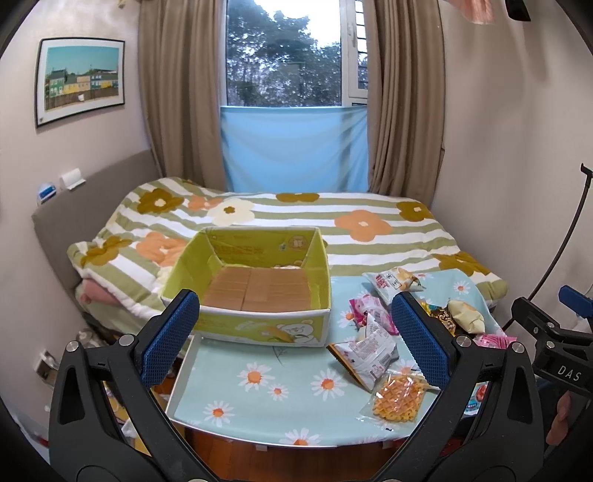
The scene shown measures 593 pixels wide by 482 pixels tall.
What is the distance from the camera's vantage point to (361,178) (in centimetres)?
163.5

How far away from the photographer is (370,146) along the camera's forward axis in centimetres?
144.4

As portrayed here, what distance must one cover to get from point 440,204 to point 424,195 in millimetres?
159

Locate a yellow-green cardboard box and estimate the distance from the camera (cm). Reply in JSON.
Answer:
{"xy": [255, 326], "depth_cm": 36.6}

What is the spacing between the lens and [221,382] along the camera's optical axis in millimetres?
342

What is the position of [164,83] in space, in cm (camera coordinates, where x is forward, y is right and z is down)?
(123.1, -99.6, -108.2)

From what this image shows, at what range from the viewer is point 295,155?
1.593 meters

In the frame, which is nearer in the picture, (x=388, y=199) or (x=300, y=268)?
(x=300, y=268)

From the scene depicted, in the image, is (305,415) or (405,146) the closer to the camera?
(305,415)

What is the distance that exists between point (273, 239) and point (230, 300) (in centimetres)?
18.8

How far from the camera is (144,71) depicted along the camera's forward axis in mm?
1177

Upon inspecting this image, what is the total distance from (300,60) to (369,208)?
1.204 metres

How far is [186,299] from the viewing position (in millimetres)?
99

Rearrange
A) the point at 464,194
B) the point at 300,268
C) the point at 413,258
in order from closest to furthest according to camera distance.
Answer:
the point at 300,268 → the point at 413,258 → the point at 464,194

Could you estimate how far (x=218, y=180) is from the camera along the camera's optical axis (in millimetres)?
1599

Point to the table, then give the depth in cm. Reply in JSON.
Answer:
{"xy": [259, 392], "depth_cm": 33.2}

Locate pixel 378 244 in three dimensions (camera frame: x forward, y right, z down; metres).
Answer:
(1.077, 0.403, 0.077)

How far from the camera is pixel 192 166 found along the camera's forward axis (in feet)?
5.283

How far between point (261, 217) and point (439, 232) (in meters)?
1.017
